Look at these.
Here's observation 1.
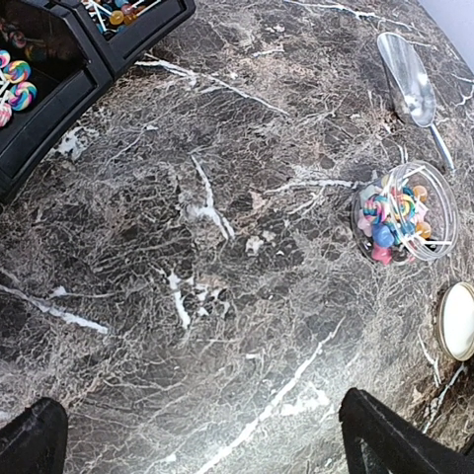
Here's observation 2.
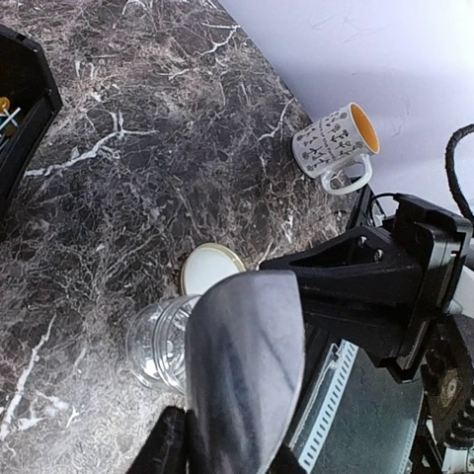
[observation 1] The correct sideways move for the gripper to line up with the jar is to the right.
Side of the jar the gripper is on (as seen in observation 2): right
